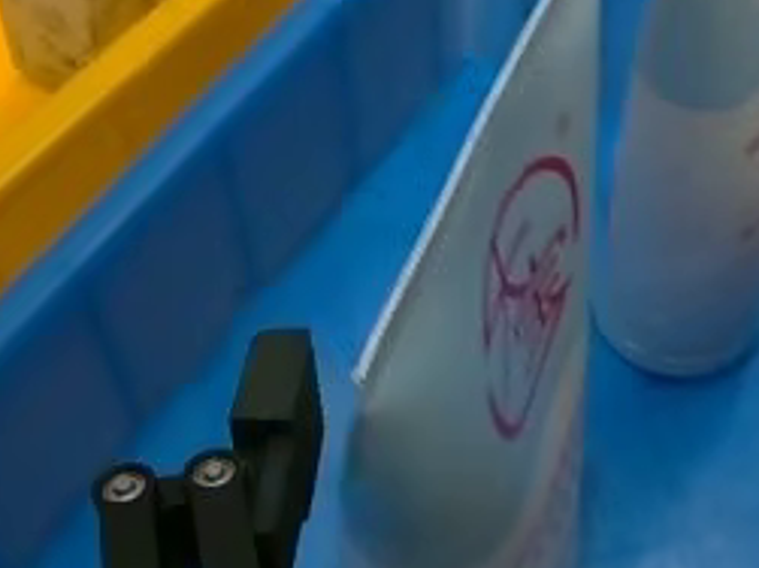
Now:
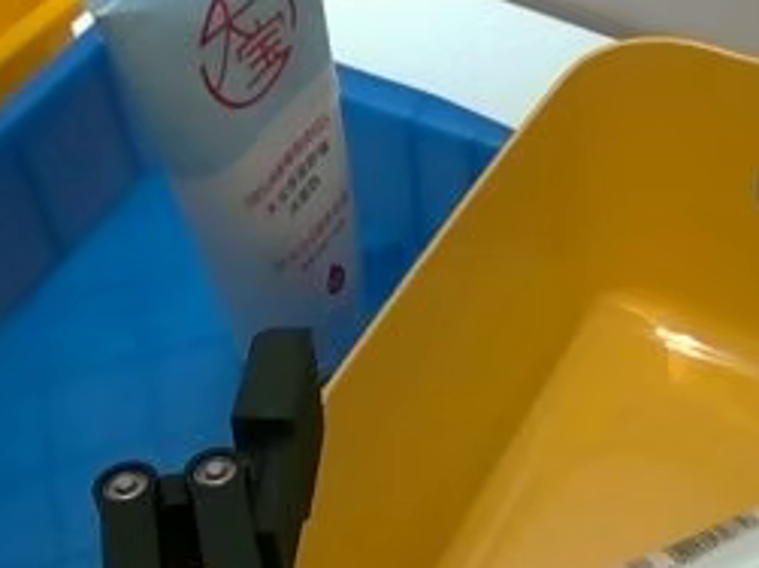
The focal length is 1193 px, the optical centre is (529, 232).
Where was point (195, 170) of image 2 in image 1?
[703, 98]
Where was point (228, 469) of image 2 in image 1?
on the gripper
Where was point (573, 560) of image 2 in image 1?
out of view
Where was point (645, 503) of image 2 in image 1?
out of view
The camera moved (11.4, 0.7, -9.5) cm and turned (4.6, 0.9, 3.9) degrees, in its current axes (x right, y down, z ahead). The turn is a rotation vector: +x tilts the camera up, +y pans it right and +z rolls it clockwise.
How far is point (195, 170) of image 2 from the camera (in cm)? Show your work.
In image 1: (703, 98)
Lens distortion: small
With the camera's turn undone = (703, 98) rotated by (-4.6, -0.9, -3.9) degrees = (677, 184)
Shift in x = 677 - 195 = 482 px
Pixels from centre = 677 - 529 = 148 px
Depth = (focal length · move right - pixels from centre · move ahead) / shift = (1193 · 11.4 - 148 · (-9.5)) / 482 = (13600.2 - (-1406)) / 482 = 15006.2 / 482 = 31.1 cm
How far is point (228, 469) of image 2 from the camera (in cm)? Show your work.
In image 1: it moves with the camera, so can't triangulate
Depth ≈ 15.2 cm
